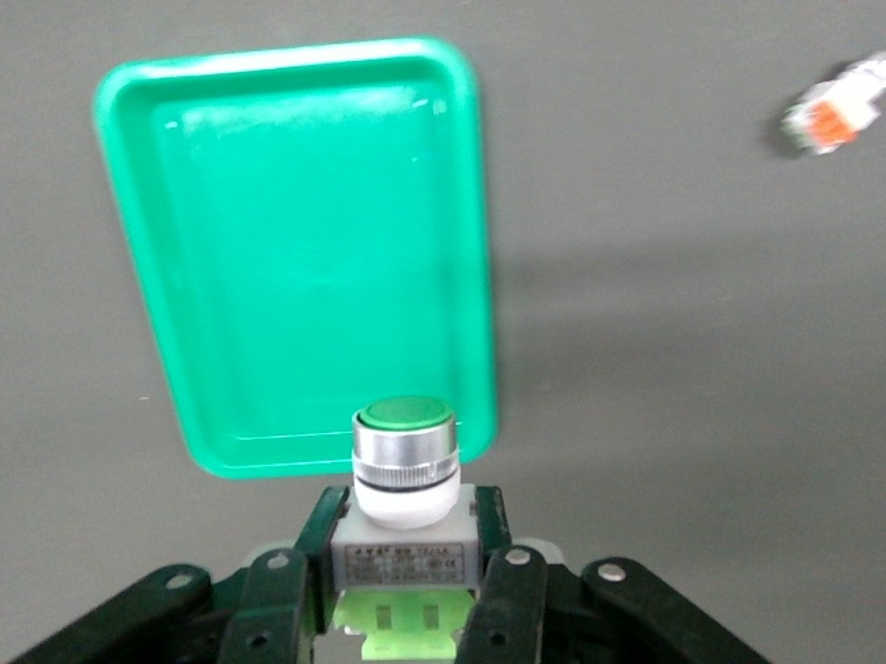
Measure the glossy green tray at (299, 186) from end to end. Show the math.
True span ~ 33.2 cm
Edges: (281, 50), (319, 472)
Span in the image = sqrt((319 - 281)**2 + (472 - 50)**2) = 424 px
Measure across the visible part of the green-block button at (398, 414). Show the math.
True span ~ 2.6 cm
Edges: (359, 414), (453, 414)
Span in the image = 453 - 359 = 94 px
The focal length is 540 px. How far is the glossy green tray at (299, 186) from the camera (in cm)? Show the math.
Depth = focal length * true span / span in the image = 540 * 33.2 / 424 = 42.3 cm
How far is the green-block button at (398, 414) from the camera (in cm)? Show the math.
Depth = focal length * true span / span in the image = 540 * 2.6 / 94 = 14.9 cm
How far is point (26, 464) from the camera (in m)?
0.50
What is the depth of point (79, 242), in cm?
42.6
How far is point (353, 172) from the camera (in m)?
0.41
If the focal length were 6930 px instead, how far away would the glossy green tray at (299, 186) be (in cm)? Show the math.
Depth = focal length * true span / span in the image = 6930 * 33.2 / 424 = 542.6 cm
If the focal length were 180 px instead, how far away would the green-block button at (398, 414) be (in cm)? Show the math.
Depth = focal length * true span / span in the image = 180 * 2.6 / 94 = 5.0 cm
